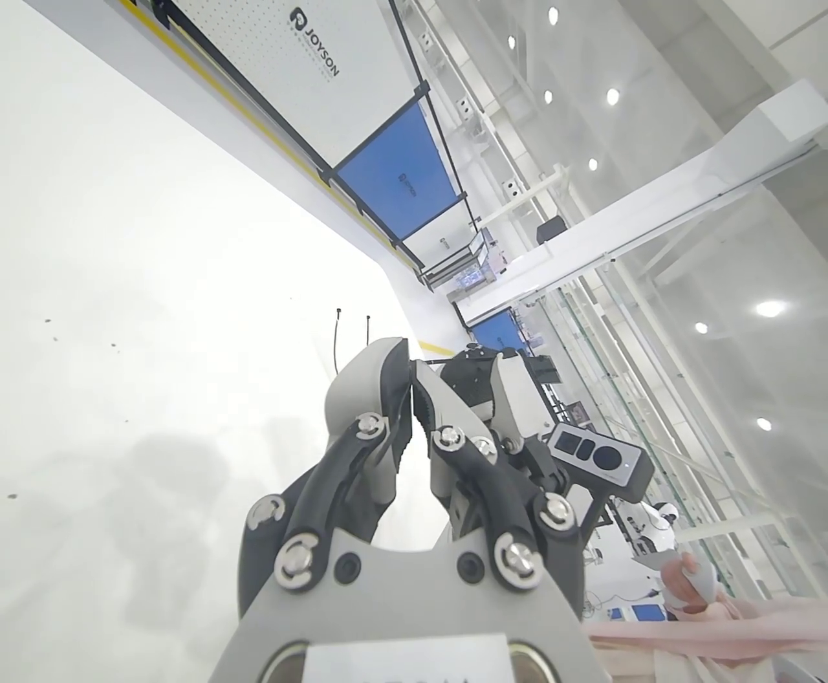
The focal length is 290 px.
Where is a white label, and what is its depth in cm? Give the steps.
Position in the image: (464, 658)
Opposite edges: (306, 658), (509, 658)
Apparent span = 509 - 306 = 203 px
True span: about 3.3 cm
Depth = focal length * true span / apparent span = 290 * 3.3 / 203 = 4.7 cm
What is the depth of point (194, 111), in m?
1.119
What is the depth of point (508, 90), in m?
3.943
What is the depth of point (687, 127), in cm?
254.5
